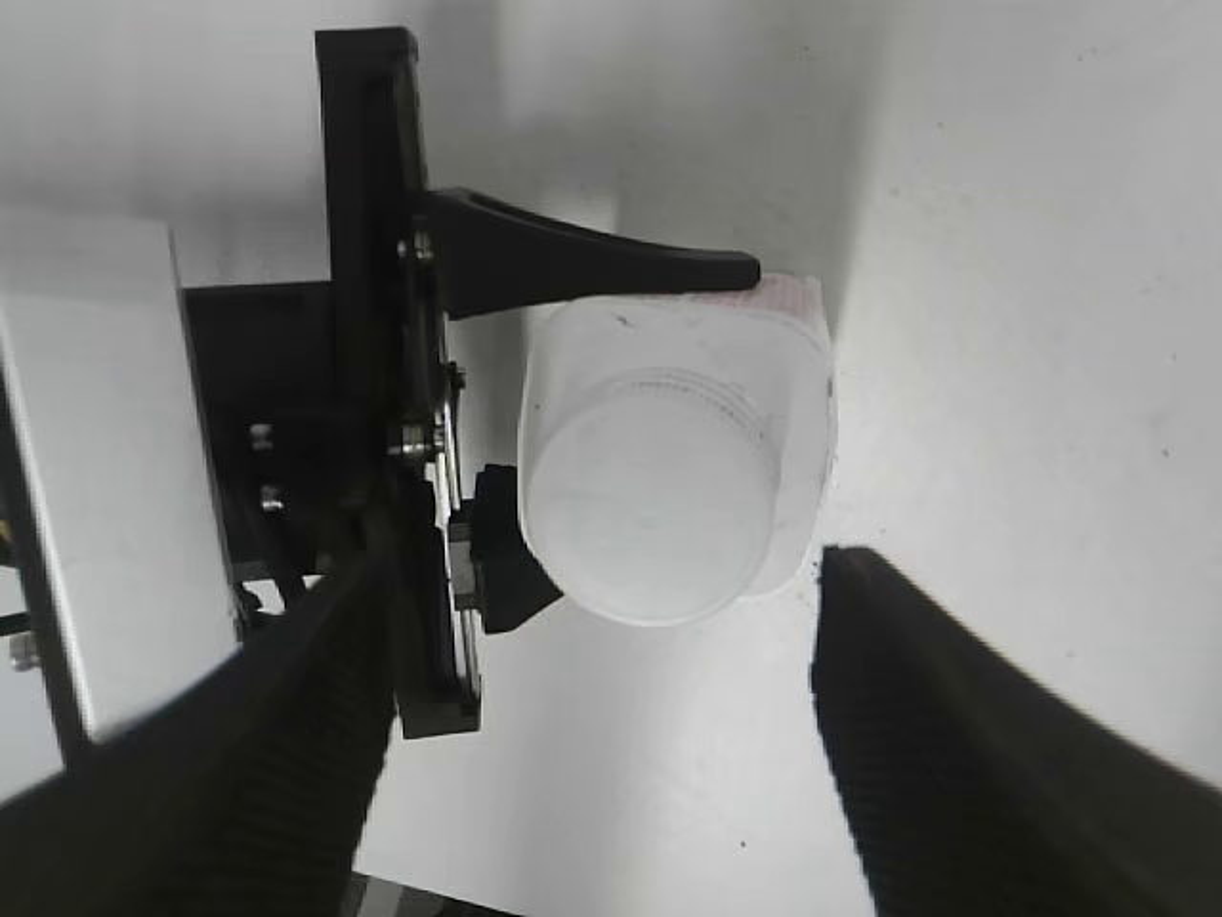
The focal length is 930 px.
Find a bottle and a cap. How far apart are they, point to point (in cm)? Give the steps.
Bottle: pixel (800, 409), depth ≈ 16.2 cm
Cap: pixel (650, 488), depth ≈ 14.2 cm
Offset in the image plane ≈ 2.9 cm
Depth offset = 16.2 − 14.2 = 2.0 cm
Total distance = √(offset in the image plane² + depth offset²) = √(2.9² + 2.0²) = 3.5 cm
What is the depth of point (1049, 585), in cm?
26.5
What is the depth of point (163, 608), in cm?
12.6
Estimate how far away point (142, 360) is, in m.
0.118
